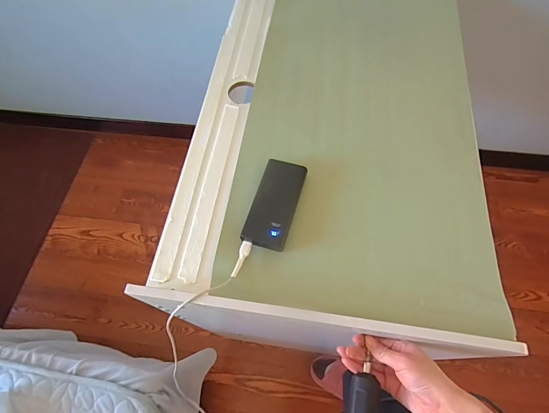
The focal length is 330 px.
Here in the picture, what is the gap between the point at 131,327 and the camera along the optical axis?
1.161m

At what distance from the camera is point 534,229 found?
1248 mm

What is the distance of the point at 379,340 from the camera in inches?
17.34

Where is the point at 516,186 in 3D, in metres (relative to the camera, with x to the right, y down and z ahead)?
(1.018, -0.084, 1.383)

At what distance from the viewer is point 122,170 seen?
4.709 ft

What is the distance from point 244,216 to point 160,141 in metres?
1.119

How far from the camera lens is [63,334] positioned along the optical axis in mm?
960

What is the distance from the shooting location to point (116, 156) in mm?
1460

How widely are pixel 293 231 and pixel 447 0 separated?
629 millimetres

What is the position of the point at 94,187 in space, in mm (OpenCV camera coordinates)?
(-777, -80, 1423)

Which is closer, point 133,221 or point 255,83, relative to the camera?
point 255,83

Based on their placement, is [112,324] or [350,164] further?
[112,324]

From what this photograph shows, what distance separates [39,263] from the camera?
1285mm

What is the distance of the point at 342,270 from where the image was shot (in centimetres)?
49.1

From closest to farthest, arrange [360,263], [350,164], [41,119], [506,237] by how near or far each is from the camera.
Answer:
1. [360,263]
2. [350,164]
3. [506,237]
4. [41,119]

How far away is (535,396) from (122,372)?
1.217 metres

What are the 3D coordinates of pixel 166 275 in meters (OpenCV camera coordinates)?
(-0.160, 0.102, 0.486)

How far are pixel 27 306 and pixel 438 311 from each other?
1362 millimetres

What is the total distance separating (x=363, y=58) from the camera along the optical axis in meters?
0.674

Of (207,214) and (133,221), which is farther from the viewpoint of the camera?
(133,221)

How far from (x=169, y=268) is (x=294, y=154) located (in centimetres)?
27.4

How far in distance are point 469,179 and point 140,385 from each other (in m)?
0.727

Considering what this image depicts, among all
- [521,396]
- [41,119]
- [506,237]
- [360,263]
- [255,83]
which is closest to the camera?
[360,263]
